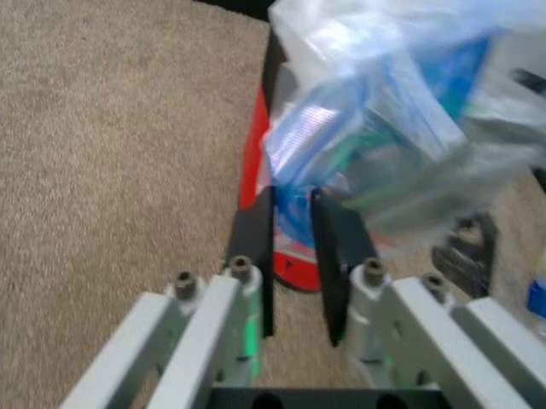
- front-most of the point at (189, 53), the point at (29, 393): the point at (29, 393)
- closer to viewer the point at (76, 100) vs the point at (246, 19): the point at (76, 100)
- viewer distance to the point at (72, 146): 32.8 cm
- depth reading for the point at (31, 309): 26.1 cm
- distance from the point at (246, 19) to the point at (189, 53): 13.6 cm
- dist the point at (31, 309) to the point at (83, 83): 22.0 cm
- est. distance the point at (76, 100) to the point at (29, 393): 25.1 cm
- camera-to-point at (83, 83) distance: 36.1 cm
